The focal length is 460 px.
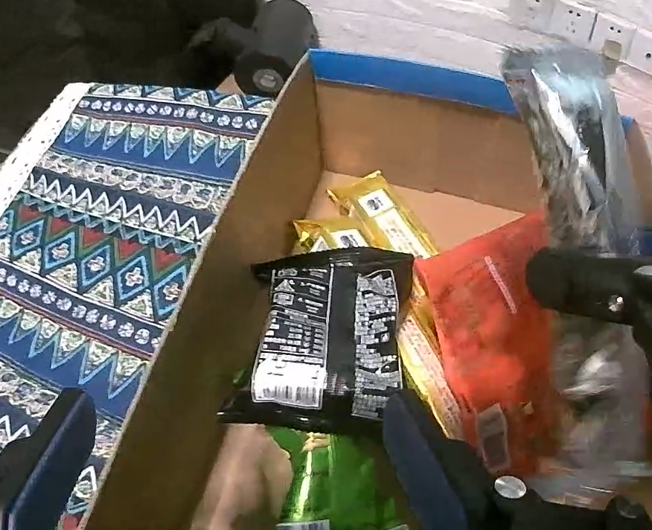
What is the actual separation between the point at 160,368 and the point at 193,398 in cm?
4.2

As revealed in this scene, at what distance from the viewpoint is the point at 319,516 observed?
7.13 inches

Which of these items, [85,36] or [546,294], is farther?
[85,36]

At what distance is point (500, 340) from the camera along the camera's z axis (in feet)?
0.695

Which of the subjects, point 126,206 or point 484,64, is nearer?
point 126,206

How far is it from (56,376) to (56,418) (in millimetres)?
229

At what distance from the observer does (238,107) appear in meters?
0.395

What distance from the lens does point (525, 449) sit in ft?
0.624

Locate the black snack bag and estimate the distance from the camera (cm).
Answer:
(332, 339), 20.6 cm

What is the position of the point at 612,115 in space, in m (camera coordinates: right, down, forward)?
(0.093, -0.046, 0.119)

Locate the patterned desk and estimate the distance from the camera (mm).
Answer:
(62, 246), 328 mm

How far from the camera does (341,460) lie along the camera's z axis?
192 mm

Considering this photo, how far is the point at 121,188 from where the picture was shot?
35.9 centimetres

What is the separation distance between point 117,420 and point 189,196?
7.29 inches

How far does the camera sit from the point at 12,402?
242mm

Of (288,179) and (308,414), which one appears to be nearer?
(308,414)

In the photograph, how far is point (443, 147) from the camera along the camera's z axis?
0.309 meters

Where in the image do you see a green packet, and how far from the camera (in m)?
(332,522), 0.181 m

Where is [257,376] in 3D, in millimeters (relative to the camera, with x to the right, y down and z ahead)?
(-29, 48, 191)

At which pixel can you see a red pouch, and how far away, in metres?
(493, 335), 0.214 metres

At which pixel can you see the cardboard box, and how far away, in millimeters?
(418, 141), 312 millimeters

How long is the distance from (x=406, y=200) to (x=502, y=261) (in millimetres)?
128
